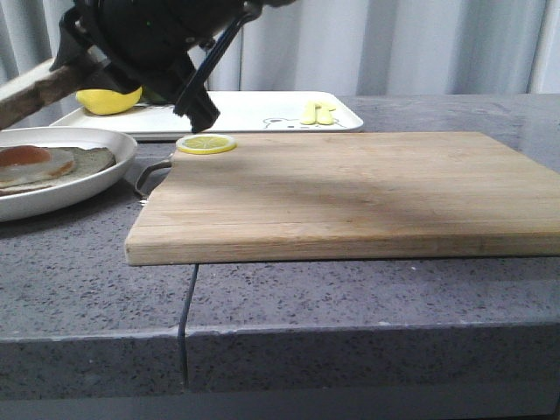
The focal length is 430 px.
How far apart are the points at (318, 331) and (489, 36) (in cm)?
84.8
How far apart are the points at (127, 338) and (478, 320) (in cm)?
17.0
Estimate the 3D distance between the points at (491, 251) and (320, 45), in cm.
63.9
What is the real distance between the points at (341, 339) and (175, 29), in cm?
19.2
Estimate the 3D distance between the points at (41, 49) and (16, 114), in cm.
66.4
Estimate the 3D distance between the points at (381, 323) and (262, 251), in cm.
8.1
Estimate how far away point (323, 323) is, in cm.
21.0
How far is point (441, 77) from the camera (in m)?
0.813
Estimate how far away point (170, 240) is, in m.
0.251
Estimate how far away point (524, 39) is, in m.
0.777
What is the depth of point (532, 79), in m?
0.814
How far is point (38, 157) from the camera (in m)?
0.347
